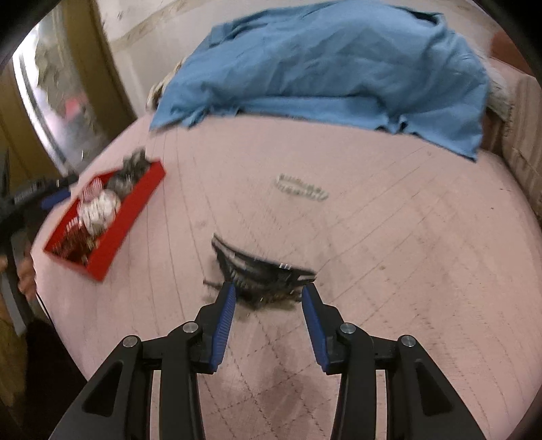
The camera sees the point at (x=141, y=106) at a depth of 36.7 inches.
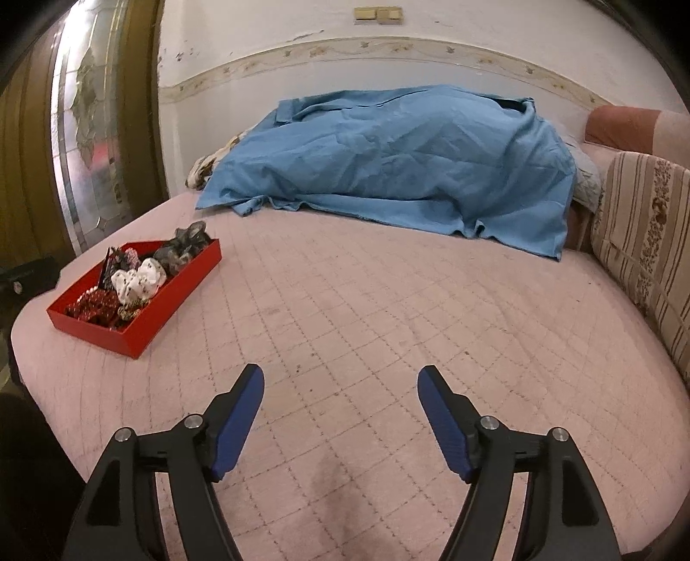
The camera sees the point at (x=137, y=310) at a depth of 10.8 inches.
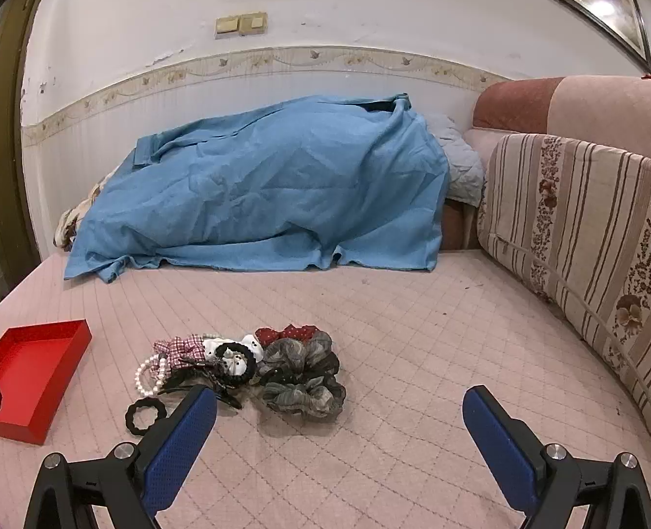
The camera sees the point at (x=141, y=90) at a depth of 30.7 inches.
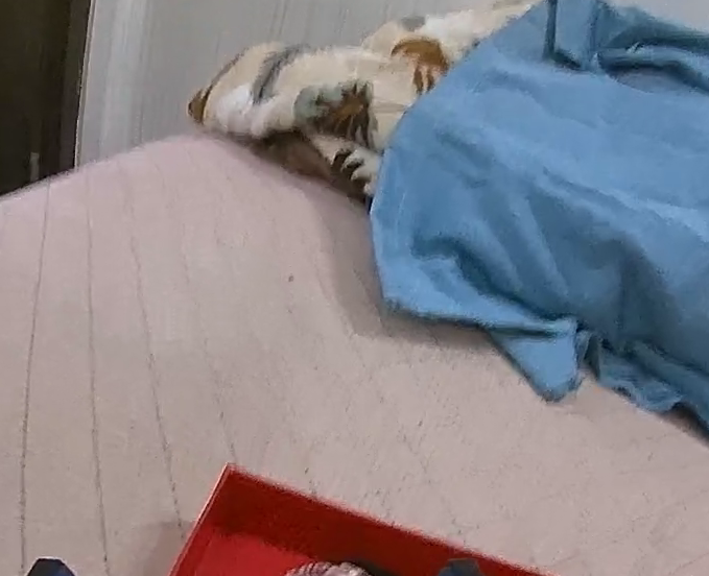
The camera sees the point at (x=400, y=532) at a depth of 9.5 inches.
